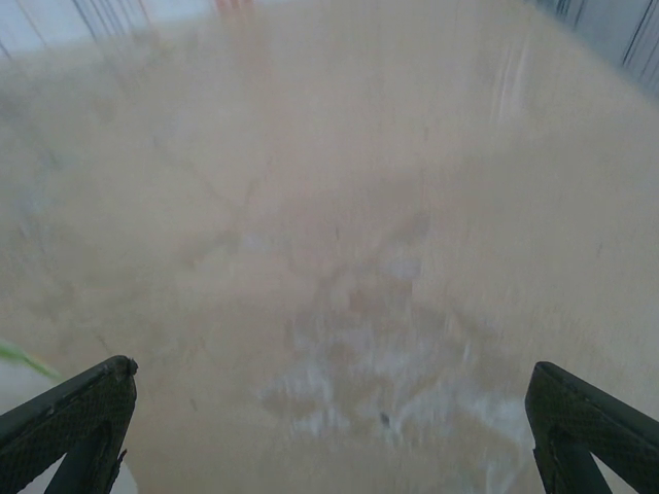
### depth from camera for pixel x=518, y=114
24.3 centimetres.

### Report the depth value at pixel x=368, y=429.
14.6 centimetres.

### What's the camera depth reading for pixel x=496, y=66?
27.8 centimetres.

